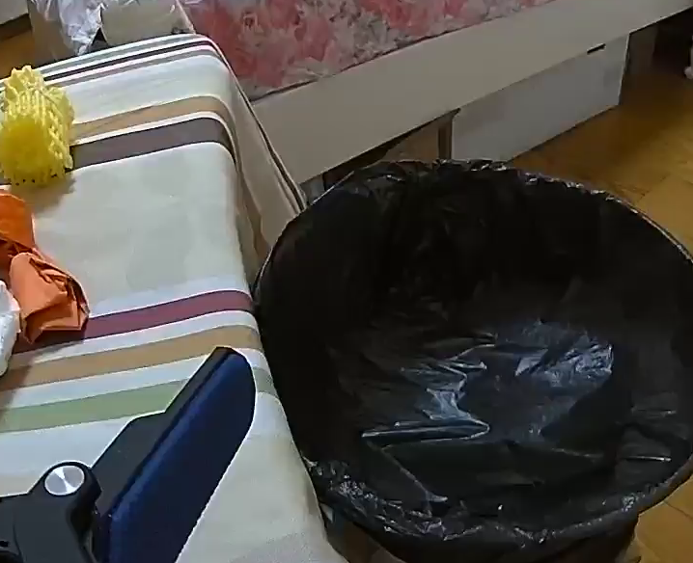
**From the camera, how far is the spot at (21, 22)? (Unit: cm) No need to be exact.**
approx. 246 centimetres

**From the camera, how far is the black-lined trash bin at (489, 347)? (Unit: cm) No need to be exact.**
approx. 42 centimetres

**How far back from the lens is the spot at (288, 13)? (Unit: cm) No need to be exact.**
approx. 75 centimetres

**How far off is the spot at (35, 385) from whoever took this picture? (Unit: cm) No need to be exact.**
approx. 22 centimetres

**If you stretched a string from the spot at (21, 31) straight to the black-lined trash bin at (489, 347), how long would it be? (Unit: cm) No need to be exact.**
approx. 296 centimetres

